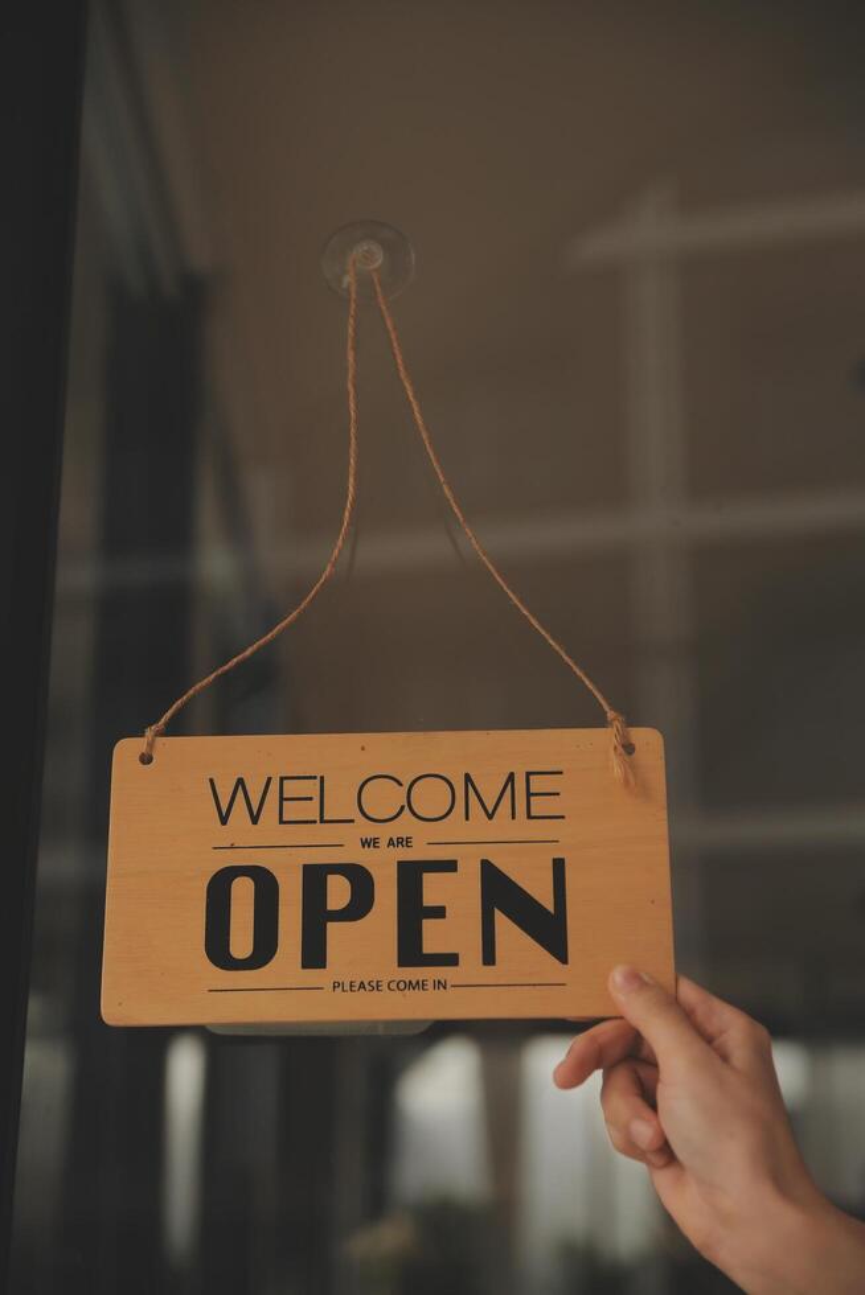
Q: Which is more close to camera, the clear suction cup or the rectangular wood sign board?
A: the rectangular wood sign board
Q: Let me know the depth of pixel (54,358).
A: 104.1 centimeters
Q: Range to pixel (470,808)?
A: 82.7 centimeters
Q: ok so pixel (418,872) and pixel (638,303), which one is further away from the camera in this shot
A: pixel (638,303)
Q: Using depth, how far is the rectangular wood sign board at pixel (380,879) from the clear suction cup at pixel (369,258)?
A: 39.1 centimeters
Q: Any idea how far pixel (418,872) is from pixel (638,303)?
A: 40.6 centimeters
